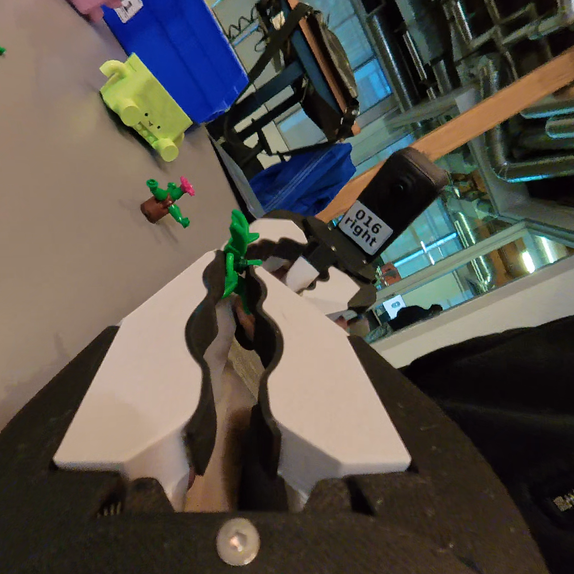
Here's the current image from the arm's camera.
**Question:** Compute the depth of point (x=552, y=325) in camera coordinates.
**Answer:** Approximately 0.355m.

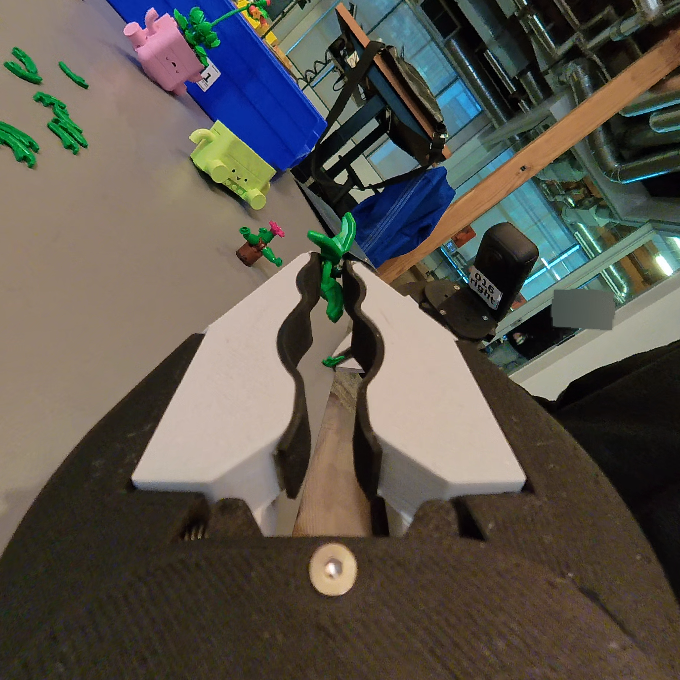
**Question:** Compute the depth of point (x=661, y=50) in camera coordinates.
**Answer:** Approximately 2.275m.

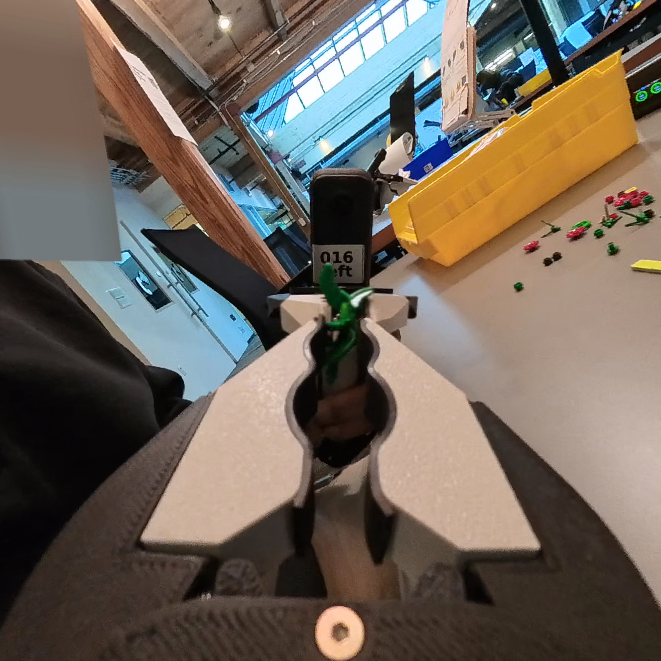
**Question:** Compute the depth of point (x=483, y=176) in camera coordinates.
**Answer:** Approximately 0.491m.

